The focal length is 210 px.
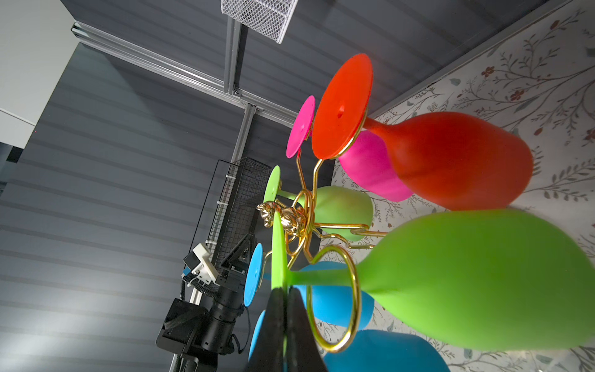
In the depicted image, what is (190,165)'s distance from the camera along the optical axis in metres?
0.716

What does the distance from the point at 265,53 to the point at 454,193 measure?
553 millimetres

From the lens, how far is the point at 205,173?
72.7 centimetres

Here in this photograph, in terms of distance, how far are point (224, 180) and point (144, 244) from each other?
305mm

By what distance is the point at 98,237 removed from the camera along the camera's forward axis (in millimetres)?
614

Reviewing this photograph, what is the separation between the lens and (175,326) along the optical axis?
1.210 ft

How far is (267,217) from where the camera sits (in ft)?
0.706

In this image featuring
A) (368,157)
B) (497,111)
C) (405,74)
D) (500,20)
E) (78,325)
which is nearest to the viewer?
(368,157)

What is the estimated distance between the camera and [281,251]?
99mm

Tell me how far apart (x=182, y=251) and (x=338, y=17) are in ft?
2.417

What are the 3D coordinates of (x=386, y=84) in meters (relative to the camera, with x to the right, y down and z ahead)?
(0.275, -0.249, 0.573)

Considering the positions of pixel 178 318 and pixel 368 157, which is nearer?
pixel 368 157

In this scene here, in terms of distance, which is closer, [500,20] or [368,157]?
[368,157]

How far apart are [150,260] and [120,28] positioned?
0.660 meters

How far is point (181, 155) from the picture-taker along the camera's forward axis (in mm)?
710

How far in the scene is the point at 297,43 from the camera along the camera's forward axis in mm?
518

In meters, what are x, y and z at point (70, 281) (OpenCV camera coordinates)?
(-0.603, 0.263, 0.583)

